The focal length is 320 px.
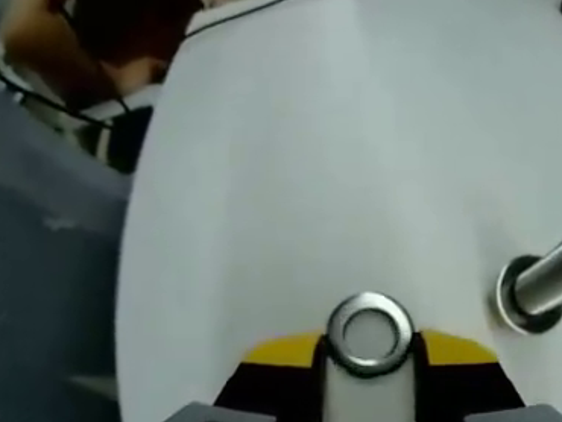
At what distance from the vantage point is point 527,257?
0.107 metres

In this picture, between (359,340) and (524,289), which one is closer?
(524,289)

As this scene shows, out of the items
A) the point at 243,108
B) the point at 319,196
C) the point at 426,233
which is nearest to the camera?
the point at 426,233

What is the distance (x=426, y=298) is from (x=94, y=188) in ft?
0.683

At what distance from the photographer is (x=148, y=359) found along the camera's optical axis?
0.147 meters

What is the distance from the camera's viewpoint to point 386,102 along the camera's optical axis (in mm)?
185

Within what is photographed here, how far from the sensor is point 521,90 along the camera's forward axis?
0.542ft

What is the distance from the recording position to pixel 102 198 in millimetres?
198

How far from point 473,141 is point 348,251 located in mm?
97

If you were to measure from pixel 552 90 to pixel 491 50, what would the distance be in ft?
0.196

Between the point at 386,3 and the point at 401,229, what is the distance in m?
0.236

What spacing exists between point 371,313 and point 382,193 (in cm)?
6.1

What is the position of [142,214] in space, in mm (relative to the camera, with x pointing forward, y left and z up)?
(192, 89, -3)

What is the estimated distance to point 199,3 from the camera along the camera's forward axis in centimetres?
61.4

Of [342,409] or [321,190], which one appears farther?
[321,190]

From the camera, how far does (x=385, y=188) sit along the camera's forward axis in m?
0.157

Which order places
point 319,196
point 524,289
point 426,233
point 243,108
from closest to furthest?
point 524,289 → point 426,233 → point 319,196 → point 243,108

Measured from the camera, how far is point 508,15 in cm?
21.1

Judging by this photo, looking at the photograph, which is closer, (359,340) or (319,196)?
(359,340)

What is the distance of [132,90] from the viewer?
1.676 feet

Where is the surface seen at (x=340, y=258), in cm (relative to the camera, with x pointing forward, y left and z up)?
(14.6, -2.7, -2.2)

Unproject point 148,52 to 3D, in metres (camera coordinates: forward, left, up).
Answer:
(0.524, 0.270, 0.287)
